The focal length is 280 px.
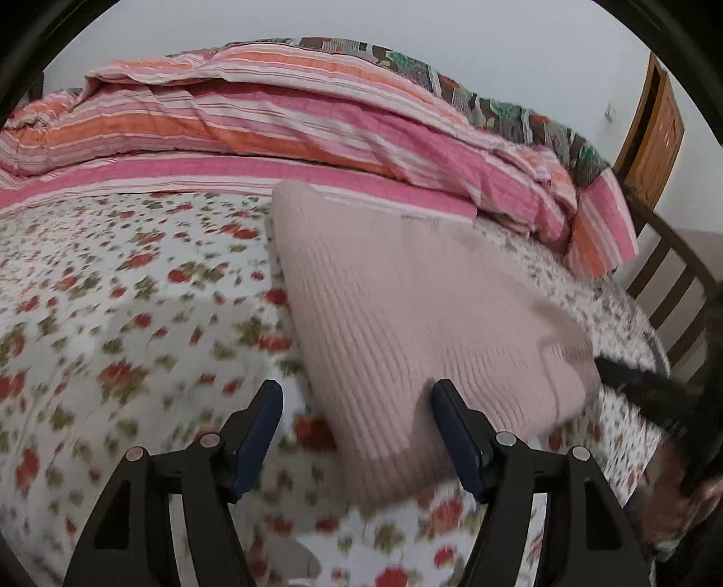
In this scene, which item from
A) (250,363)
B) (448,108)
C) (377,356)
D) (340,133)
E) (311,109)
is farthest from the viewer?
(448,108)

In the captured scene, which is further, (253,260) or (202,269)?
(253,260)

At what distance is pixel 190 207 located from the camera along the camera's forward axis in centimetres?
25.1

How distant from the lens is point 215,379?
0.129m

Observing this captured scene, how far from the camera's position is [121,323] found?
0.130 meters

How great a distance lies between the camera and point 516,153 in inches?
17.04

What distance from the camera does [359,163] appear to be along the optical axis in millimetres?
392

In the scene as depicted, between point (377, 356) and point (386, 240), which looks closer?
point (377, 356)

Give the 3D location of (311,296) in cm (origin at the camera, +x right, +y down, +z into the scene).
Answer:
(-2.6, -1.0, 15.3)

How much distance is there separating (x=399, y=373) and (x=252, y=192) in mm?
299

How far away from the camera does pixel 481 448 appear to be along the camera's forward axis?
0.231 ft

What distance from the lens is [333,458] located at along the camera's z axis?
0.392 ft

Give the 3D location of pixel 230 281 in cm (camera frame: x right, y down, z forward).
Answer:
(-9.3, -2.4, 18.8)

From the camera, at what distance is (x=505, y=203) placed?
461 mm

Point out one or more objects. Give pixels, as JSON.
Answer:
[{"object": "floral bedsheet", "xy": [113, 294]}]

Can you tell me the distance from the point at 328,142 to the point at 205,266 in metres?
0.280

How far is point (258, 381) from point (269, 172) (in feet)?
1.029

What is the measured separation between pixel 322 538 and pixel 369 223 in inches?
8.88
